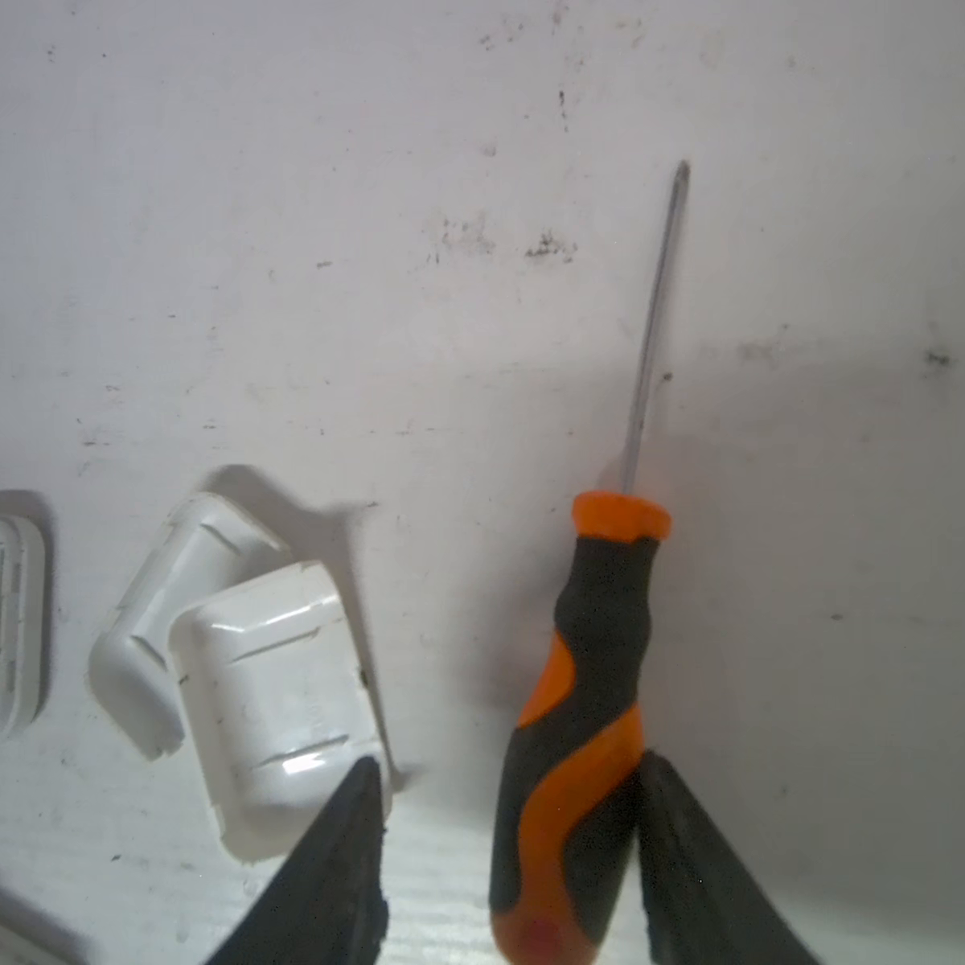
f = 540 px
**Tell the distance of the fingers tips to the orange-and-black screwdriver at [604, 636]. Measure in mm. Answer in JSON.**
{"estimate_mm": 29}

